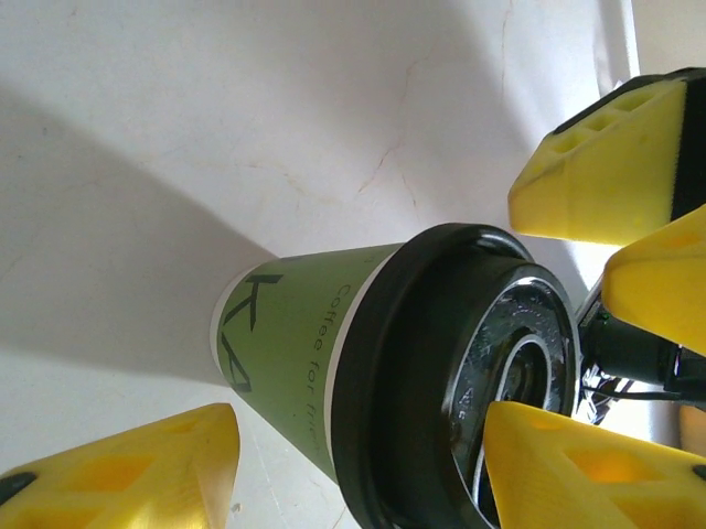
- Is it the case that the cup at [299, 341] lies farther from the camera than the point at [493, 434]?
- Yes.
